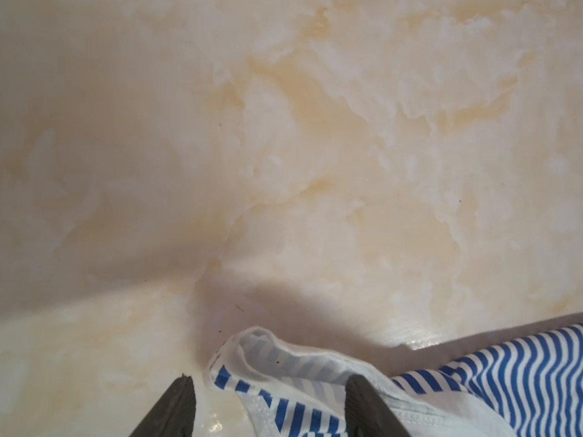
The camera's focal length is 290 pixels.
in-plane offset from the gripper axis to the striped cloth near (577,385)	Right by 206 millimeters and down by 80 millimeters.
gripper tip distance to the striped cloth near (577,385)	230 millimeters.
